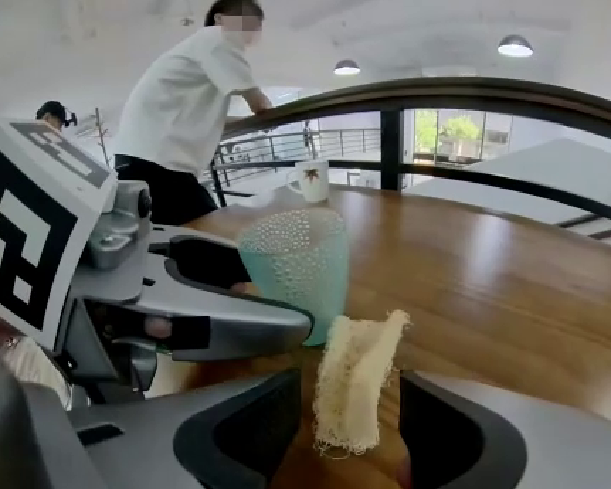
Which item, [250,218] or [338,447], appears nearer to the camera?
[338,447]

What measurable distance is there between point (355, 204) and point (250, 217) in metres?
0.240

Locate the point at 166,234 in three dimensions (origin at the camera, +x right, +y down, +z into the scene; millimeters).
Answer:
(-104, -9, 153)

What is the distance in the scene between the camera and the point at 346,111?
0.606 meters

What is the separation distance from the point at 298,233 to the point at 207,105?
0.900 m

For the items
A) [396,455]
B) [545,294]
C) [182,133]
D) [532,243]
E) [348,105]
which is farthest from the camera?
[182,133]

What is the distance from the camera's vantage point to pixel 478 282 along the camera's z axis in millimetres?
183

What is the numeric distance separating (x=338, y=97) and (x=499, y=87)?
44.5 centimetres

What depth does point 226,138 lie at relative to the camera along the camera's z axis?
1175mm

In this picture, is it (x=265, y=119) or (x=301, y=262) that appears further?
(x=265, y=119)

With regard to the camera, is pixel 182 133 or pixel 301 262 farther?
pixel 182 133

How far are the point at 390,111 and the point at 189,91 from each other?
722mm

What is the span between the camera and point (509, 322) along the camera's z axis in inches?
5.09

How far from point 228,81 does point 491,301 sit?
38.29 inches

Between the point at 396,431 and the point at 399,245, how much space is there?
0.233 m

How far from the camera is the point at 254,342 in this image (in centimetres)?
10.2

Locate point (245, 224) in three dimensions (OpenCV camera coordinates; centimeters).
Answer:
(-12.8, -4.3, 46.5)

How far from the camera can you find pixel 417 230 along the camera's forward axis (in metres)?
0.313

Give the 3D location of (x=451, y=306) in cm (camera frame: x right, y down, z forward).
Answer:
(13.5, 5.8, 16.4)

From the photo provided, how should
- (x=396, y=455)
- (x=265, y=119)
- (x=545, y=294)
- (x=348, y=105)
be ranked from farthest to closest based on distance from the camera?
(x=265, y=119) > (x=348, y=105) > (x=545, y=294) > (x=396, y=455)

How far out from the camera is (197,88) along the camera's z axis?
70.4 centimetres

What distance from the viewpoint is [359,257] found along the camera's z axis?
27.0cm

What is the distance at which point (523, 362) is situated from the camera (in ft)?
0.312
